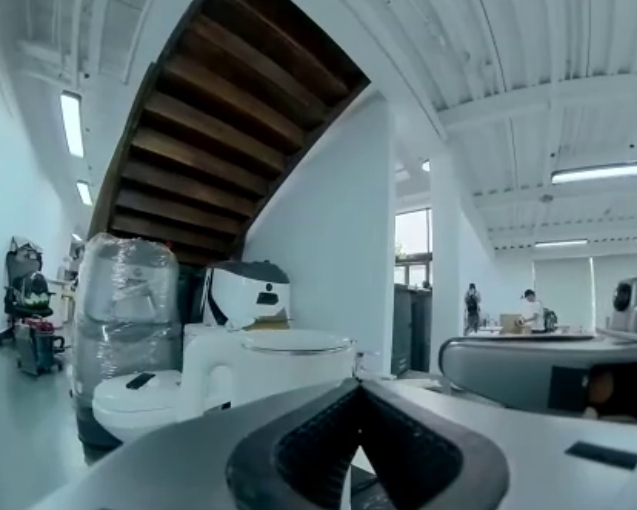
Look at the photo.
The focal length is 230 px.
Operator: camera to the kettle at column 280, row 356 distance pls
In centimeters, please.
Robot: The camera sees the kettle at column 280, row 356 at a depth of 21.7 cm.
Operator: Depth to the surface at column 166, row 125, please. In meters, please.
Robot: The surface at column 166, row 125 lies at roughly 1.464 m from the camera.
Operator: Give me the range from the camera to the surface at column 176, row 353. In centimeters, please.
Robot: The depth of the surface at column 176, row 353 is 124.5 cm.
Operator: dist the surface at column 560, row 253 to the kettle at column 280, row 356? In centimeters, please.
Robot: From the surface at column 560, row 253 to the kettle at column 280, row 356 it is 464.8 cm.
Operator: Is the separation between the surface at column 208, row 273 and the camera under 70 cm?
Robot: no
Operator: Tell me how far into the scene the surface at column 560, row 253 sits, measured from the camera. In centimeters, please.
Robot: The surface at column 560, row 253 has a depth from the camera of 260.0 cm.
